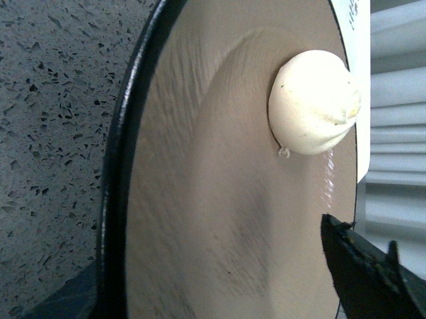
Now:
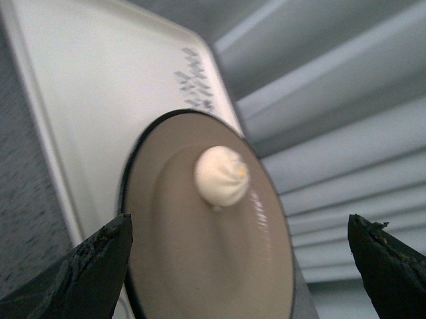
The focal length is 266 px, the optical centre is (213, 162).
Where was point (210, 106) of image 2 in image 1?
[356, 9]
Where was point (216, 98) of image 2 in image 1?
[360, 5]
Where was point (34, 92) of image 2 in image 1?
out of view
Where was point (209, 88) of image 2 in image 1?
out of view
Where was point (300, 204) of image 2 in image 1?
[388, 119]
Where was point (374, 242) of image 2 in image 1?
on the gripper
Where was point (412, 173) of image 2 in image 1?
out of view
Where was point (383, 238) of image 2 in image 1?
on the gripper
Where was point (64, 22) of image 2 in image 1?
out of view
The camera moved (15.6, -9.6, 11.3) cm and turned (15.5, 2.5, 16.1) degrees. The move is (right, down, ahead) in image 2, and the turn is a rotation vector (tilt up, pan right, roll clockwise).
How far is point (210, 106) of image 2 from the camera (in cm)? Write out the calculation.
Same point in image 1: (356, 9)
Lens distortion: small
With the camera's turn undone = (356, 9) rotated by (-15.5, -2.5, -16.1) degrees = (294, 68)
Shift in x = 294 - 210 = 84 px
Pixels from centre = 294 - 213 = 81 px
Depth = (focal length · move right - pixels from centre · move ahead) / shift = (266 · 15.6 - 81 · 11.3) / 84 = (4149.6 - 915.3) / 84 = 3234.3 / 84 = 38.5 cm
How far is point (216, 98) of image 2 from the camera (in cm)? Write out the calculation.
Same point in image 1: (360, 5)
Lens distortion: small
With the camera's turn undone = (360, 5) rotated by (-15.5, -2.5, -16.1) degrees = (296, 65)
Shift in x = 296 - 216 = 80 px
Pixels from centre = 296 - 213 = 83 px
Depth = (focal length · move right - pixels from centre · move ahead) / shift = (266 · 15.6 - 83 · 11.3) / 80 = (4149.6 - 937.9) / 80 = 3211.7 / 80 = 40.1 cm
